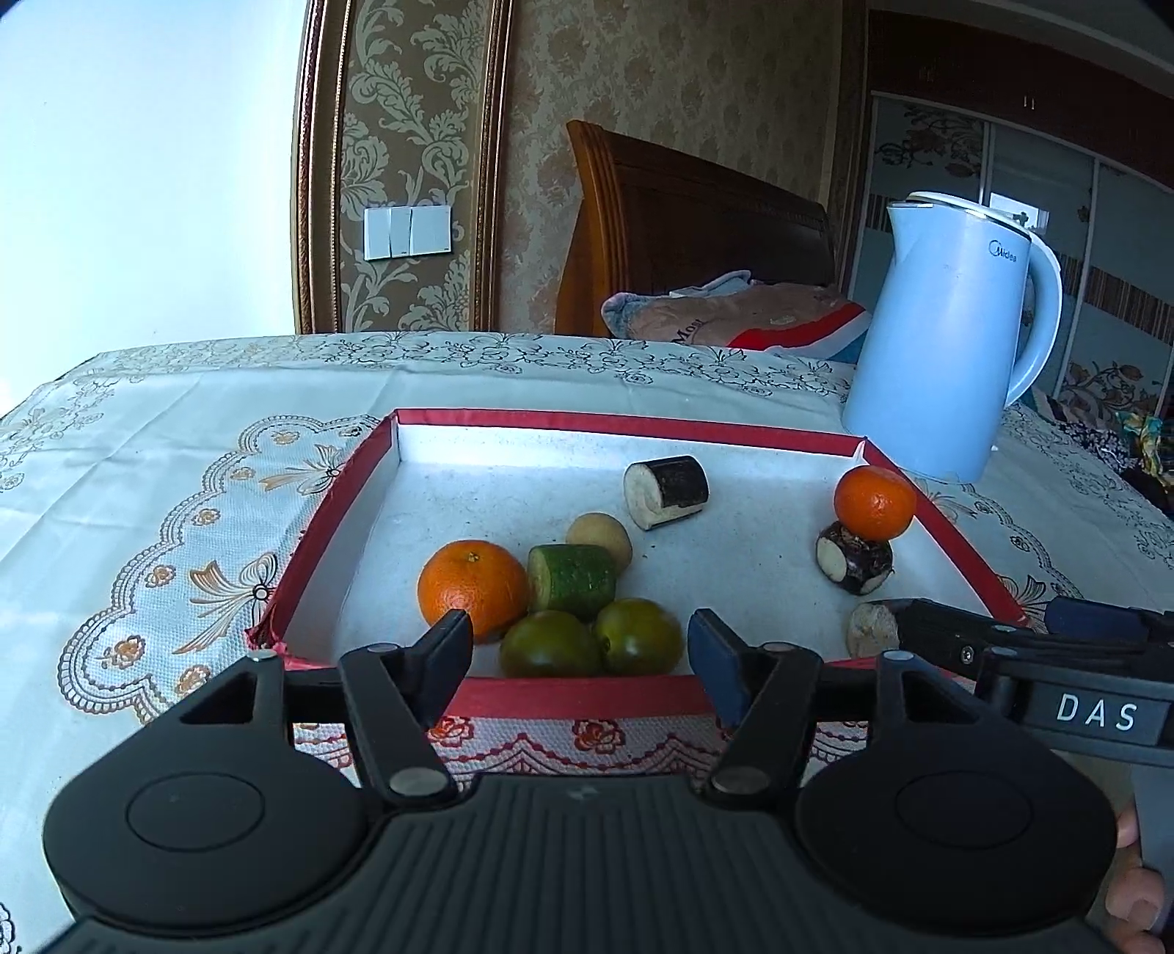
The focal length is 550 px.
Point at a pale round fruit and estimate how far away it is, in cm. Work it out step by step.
Pixel: (605, 531)
Edge pixels: (574, 521), (631, 554)
Span in the image = sqrt((631 - 574)^2 + (554 - 521)^2) = 66 px
Real span: about 3.0 cm
Depth = focal length * real span / span in the image = 550 * 3.0 / 66 = 25.0 cm
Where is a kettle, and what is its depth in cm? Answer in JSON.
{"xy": [939, 372], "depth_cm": 36.9}
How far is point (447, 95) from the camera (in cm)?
77.9
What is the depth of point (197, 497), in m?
0.276
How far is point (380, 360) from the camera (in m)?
0.504
